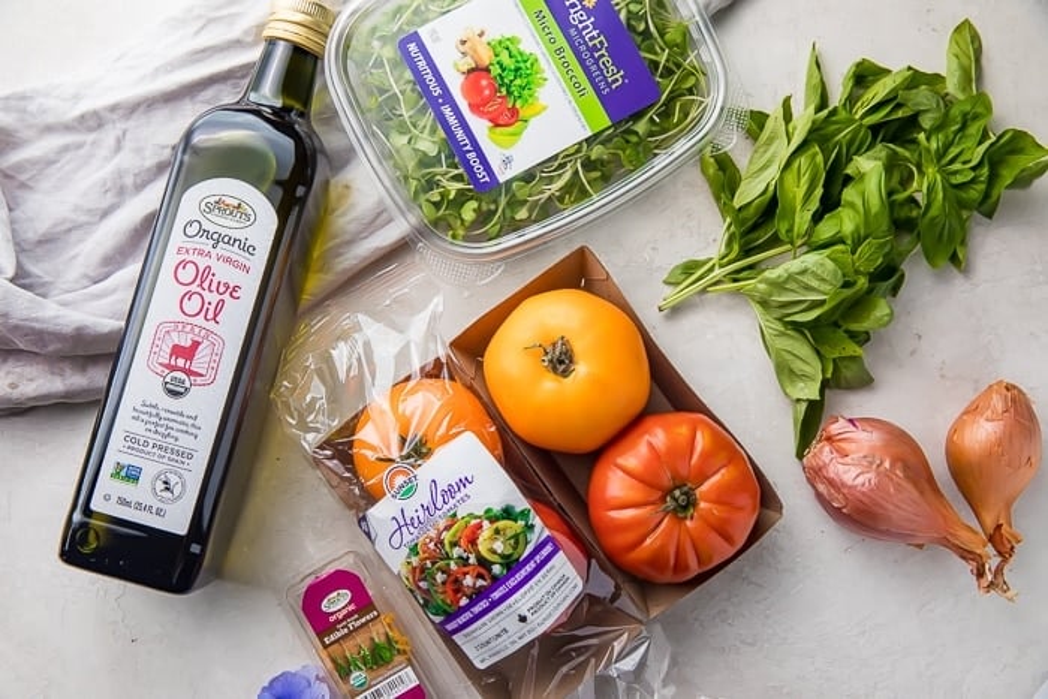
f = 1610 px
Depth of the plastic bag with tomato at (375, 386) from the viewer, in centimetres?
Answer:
It's about 80.1 centimetres away.
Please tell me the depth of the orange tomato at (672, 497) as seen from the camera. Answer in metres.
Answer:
That's 0.756 metres.
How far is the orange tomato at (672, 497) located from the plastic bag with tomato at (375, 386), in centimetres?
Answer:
The distance is about 15.9 centimetres.
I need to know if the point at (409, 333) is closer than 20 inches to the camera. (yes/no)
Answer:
No
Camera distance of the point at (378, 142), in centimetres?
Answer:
About 80.6 centimetres.
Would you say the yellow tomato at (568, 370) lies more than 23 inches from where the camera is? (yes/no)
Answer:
Yes
